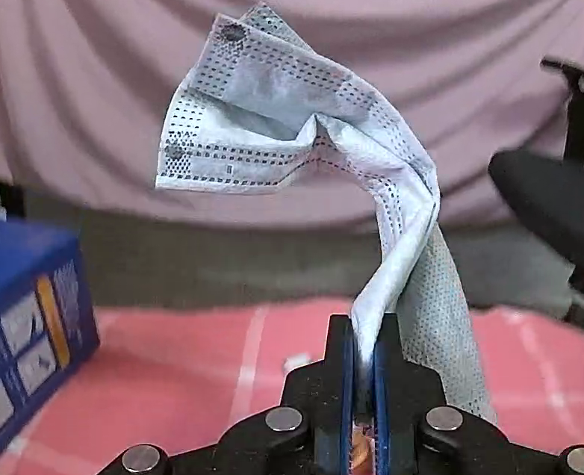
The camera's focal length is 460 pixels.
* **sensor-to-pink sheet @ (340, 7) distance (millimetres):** 850
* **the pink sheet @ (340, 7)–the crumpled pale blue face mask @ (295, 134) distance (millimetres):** 838
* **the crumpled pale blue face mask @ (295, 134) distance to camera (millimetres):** 139
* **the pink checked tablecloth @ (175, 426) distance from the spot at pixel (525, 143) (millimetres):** 982
